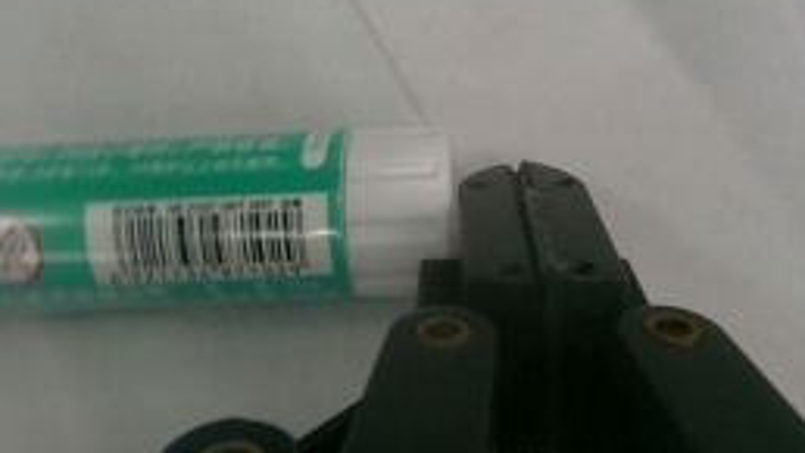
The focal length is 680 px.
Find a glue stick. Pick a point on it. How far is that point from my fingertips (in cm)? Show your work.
Where the fingertips would meet: at (507, 223), depth ~ 11.2 cm
Glue stick: at (301, 214), depth ~ 10.2 cm
Ahead = object depth - fingertip depth = 10.2 - 11.2 = -1.0 cm
Right of the fingertips ~ -3.2 cm
Down from the fingertips ~ -0.2 cm
Total distance = sqrt(ahead**2 + right**2 + down**2) = sqrt((-1.0)**2 + (-3.2)**2 + (-0.2)**2) = 3.4 cm
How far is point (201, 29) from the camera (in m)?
0.124
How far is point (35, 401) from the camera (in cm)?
11.0
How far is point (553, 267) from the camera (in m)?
0.077
